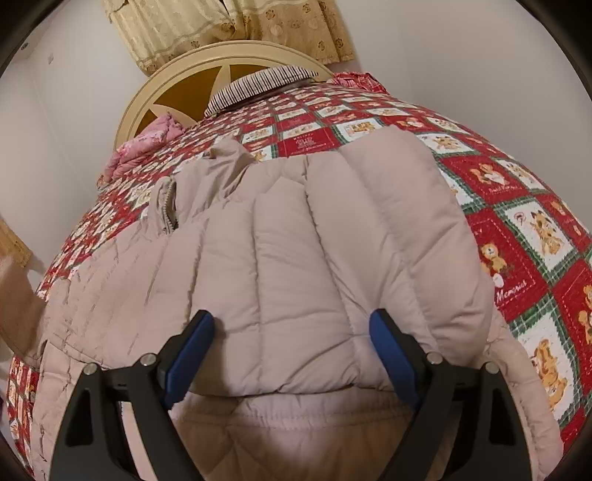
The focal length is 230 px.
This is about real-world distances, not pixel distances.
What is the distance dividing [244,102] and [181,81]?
2.030 feet

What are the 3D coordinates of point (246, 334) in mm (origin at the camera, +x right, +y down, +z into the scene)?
(-22, 43, 113)

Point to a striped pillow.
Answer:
(258,83)

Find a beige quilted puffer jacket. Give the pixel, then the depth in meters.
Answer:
(296, 236), 0.152 meters

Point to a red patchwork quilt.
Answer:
(518, 229)

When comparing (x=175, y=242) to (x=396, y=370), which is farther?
(x=175, y=242)

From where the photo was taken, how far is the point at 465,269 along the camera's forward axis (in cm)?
8.6

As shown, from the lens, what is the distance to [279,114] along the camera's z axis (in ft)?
1.86

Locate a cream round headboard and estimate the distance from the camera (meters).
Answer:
(155, 85), 1.059 meters

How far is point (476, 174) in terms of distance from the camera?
172mm

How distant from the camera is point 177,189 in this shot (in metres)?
0.25

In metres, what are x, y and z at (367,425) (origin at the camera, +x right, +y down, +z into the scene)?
(0.035, 0.078, 0.076)

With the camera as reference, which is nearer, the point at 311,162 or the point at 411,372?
the point at 411,372

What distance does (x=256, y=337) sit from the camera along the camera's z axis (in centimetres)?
11.0

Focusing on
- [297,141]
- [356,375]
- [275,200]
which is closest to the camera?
[356,375]

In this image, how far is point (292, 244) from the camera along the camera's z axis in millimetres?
148

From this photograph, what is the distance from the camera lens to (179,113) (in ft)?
4.12

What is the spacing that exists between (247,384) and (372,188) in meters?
0.13

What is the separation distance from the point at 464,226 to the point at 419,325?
5.9 cm

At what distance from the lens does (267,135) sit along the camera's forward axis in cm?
44.4

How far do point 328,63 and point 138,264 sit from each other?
5.452 feet
